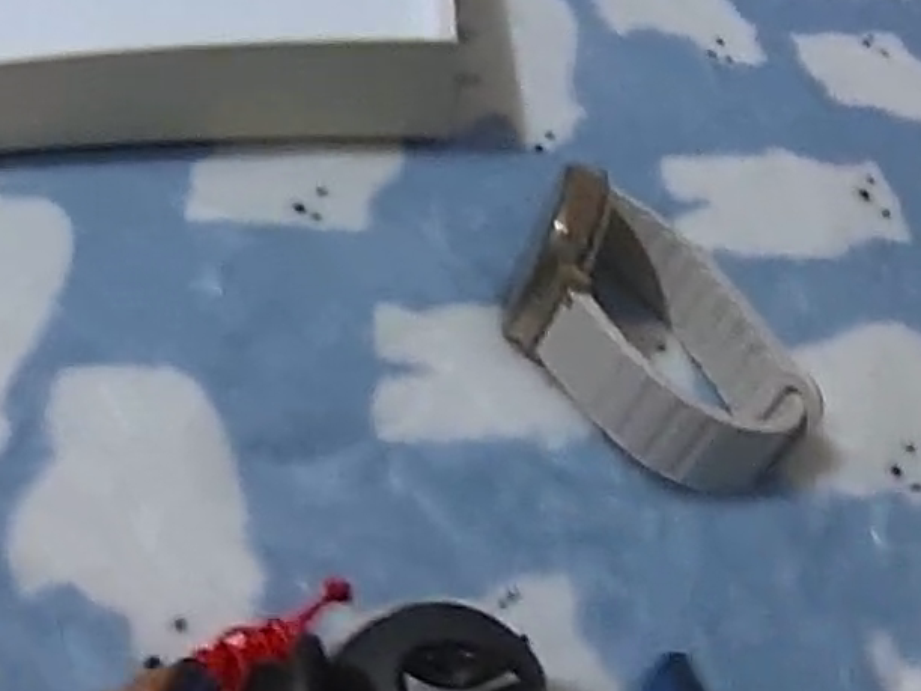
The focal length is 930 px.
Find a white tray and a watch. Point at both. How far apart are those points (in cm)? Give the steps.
White tray: at (136, 0), depth ≈ 29.0 cm
Watch: at (595, 238), depth ≈ 19.0 cm
Offset across the image ≈ 17.7 cm
Depth offset = 29.0 - 19.0 = 10.0 cm
Total distance = √(offset across the image² + depth offset²) = √(17.7² + 10.0²) = 20.3 cm
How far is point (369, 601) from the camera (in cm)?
17.9
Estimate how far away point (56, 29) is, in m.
0.282
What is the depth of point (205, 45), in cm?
21.8
